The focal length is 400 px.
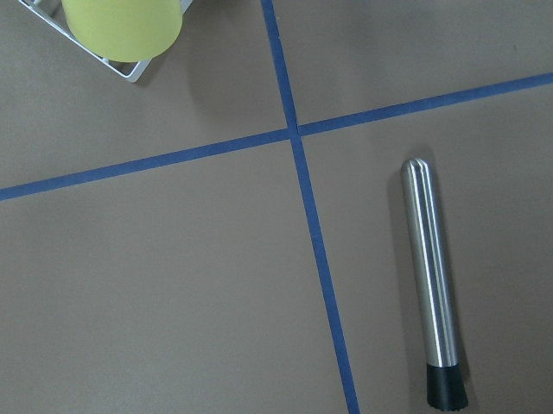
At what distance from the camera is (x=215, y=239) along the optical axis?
35.3cm

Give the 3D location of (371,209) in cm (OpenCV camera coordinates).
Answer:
(8.3, 0.0, 35.3)

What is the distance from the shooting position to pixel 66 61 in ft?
1.154

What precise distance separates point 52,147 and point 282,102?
0.675ft

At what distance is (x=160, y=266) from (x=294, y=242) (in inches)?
4.71

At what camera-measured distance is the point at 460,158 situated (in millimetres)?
352

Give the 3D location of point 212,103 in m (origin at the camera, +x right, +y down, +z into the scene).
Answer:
(-0.056, -0.092, 0.352)

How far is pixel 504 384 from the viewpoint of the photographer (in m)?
0.354

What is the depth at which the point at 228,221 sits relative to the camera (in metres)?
0.353

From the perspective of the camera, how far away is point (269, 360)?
1.161 ft

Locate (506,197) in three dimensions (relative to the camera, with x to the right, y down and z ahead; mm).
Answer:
(202, -10, 352)

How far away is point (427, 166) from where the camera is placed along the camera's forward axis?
33.6 centimetres

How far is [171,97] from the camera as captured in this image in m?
0.352

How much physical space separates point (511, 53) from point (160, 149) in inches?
12.61

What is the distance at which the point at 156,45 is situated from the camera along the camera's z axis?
268 mm

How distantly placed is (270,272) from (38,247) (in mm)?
205

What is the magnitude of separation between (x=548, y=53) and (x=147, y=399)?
467 millimetres

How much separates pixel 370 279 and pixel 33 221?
11.84 inches
